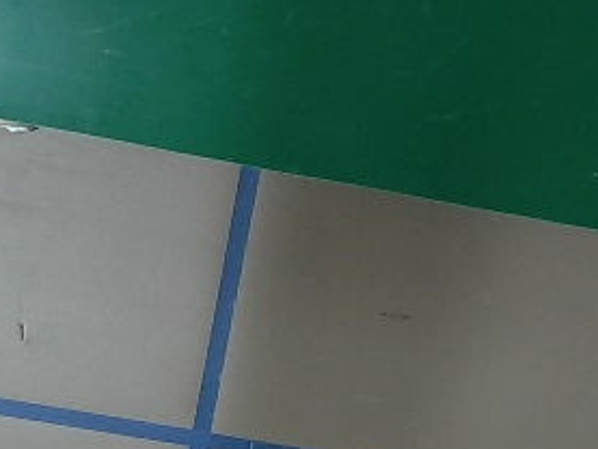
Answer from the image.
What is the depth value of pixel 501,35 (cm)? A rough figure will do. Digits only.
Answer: 43
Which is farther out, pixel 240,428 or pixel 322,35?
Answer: pixel 240,428
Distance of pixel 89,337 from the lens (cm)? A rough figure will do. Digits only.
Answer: 51
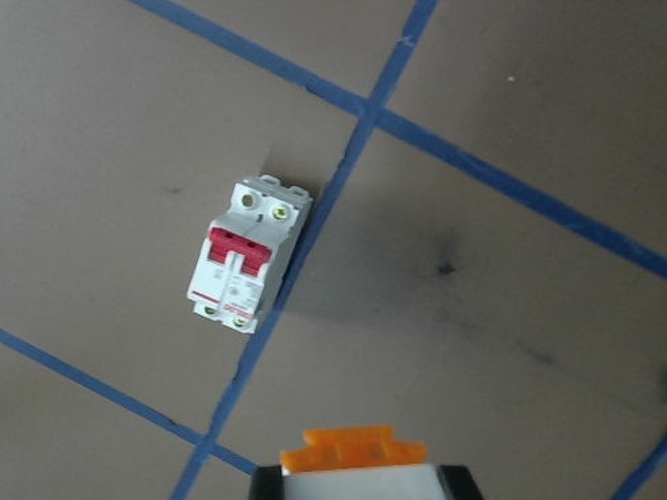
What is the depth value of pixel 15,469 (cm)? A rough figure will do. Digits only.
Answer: 44
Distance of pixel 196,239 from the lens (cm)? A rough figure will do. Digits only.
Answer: 37
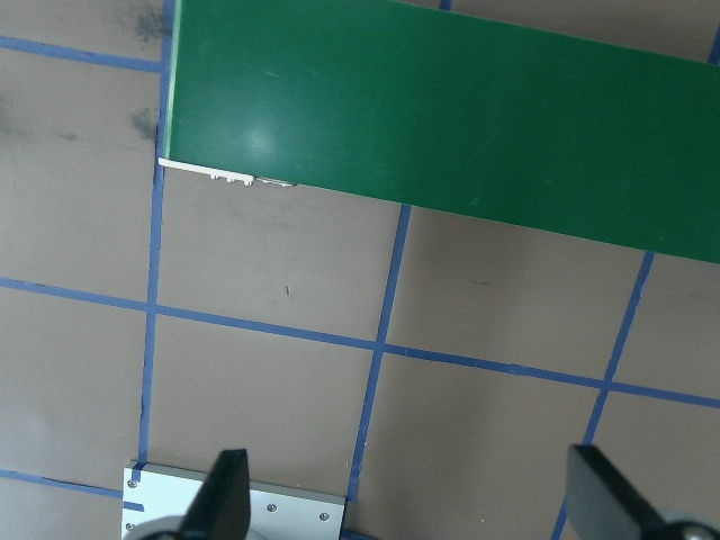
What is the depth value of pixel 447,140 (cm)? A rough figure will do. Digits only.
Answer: 42
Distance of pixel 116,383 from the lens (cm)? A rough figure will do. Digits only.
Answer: 56
